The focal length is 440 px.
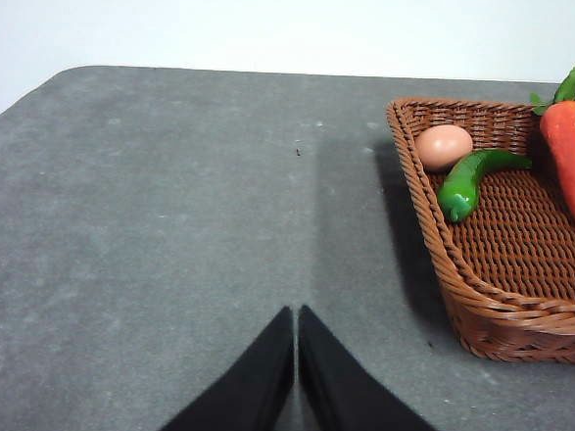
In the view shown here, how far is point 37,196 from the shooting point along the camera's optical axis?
1.272 feet

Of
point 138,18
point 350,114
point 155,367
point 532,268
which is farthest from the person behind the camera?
point 138,18

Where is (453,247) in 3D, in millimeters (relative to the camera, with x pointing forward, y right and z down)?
(240, 90, 17)

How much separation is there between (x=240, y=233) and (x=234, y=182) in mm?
82

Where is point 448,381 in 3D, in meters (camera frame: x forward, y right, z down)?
(0.246, 0.089, 0.092)

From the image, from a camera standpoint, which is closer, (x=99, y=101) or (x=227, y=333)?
(x=227, y=333)

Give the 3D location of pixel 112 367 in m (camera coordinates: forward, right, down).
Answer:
(0.248, -0.096, 0.083)

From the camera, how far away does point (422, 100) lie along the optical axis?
0.434 metres

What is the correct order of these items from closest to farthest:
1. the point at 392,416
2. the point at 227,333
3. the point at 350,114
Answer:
1. the point at 392,416
2. the point at 227,333
3. the point at 350,114

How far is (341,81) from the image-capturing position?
0.690m

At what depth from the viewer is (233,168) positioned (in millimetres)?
443

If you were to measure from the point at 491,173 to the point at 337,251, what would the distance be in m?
0.191

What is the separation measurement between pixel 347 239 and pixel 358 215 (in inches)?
1.46

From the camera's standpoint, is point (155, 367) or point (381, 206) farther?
point (381, 206)

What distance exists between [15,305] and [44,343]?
0.139ft

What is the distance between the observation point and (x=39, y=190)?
15.58 inches

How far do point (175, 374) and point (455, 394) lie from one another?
0.498 ft

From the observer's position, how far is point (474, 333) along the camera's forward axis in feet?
0.791

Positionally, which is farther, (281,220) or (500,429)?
(281,220)

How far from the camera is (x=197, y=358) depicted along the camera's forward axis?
25.4 cm

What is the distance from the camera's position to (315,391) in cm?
8.8

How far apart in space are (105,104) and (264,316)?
0.418 metres

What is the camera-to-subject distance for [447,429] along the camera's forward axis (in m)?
0.223
